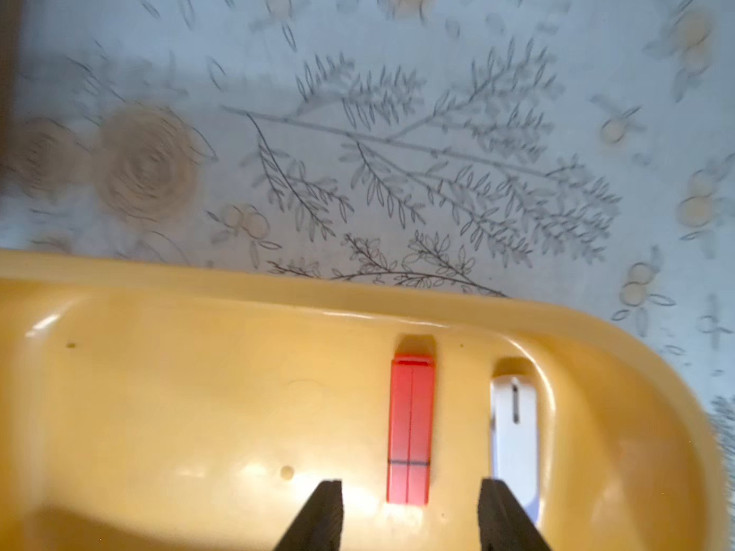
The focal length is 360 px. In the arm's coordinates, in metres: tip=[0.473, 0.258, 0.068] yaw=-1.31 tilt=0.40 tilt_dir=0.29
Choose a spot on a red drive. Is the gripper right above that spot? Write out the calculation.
Red drive: at (413, 370)
Spot straight below the gripper: (413, 428)
Error right in the picture ≈ 0.000 m
Error up in the picture ≈ 0.022 m
Picture right, in the arm's axes = (cos(yaw), sin(yaw)) = (cos(-1.31), sin(-1.31)) = (0.258, -0.966)
Picture up, in the arm's axes = (-sin(yaw), cos(yaw)) = (0.966, 0.258)
Move = error right · picture right + error up · picture up = 0.000 · (0.258, -0.966) + 0.022 · (0.966, 0.258) = (0.021, 0.006) m
Target = tip + move = (0.473, 0.258) + (0.021, 0.006) = (0.494, 0.264) m
Length of the move = √(0.021² + 0.006²) = 0.022 m
Lined up (within 0.02 m)? 0.022 ≥ 0.02, so no
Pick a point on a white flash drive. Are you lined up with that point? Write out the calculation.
White flash drive: at (512, 394)
Spot straight below the gripper: (413, 428)
Error right in the picture ≈ 0.037 m
Error up in the picture ≈ 0.013 m
Picture right, in the arm's axes = (cos(yaw), sin(yaw)) = (cos(-1.31), sin(-1.31)) = (0.258, -0.966)
Picture up, in the arm's axes = (-sin(yaw), cos(yaw)) = (0.966, 0.258)
Move = error right · picture right + error up · picture up = 0.037 · (0.258, -0.966) + 0.013 · (0.966, 0.258) = (0.022, -0.032) m
Target = tip + move = (0.473, 0.258) + (0.022, -0.032) = (0.495, 0.226) m
Length of the move = √(0.022² + (-0.032)²) = 0.039 m
Lined up (within 0.02 m)? 0.039 ≥ 0.02, so no
